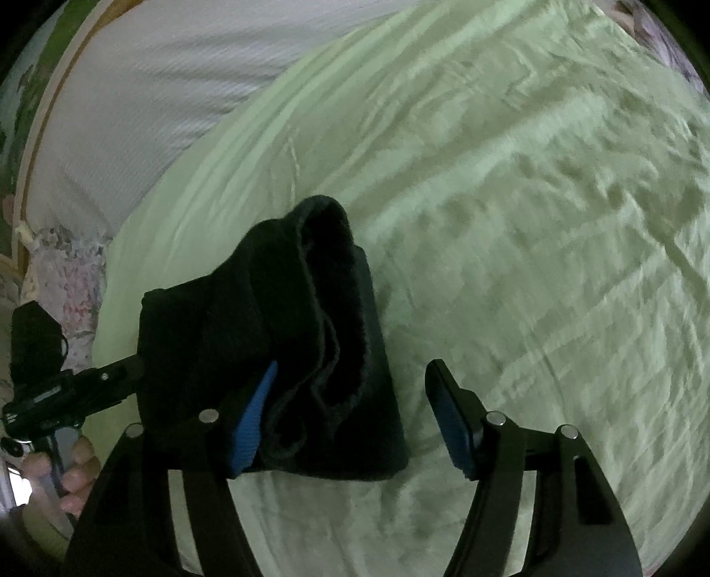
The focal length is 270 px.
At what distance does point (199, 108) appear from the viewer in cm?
33.3

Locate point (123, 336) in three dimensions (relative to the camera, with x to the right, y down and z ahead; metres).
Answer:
(-0.402, 0.078, 0.347)

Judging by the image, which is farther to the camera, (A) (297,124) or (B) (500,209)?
(A) (297,124)

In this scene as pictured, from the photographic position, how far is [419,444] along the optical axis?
0.14m

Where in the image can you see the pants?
(275, 337)

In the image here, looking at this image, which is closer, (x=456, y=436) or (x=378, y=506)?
(x=456, y=436)

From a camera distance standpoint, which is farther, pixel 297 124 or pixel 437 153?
pixel 297 124

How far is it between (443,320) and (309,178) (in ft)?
0.55

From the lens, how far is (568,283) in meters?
0.12

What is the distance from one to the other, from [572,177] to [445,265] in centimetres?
10.4

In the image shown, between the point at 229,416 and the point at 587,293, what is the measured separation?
0.18m

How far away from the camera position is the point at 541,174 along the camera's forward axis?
5.05 inches

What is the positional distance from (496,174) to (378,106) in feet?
0.45

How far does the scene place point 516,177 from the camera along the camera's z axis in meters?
0.14

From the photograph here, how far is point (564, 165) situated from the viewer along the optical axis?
120mm

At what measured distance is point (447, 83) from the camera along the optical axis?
0.18 meters

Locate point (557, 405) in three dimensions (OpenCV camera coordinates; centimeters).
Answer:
(11.6, 6.5, 11.4)

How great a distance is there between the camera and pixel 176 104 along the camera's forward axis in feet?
1.00
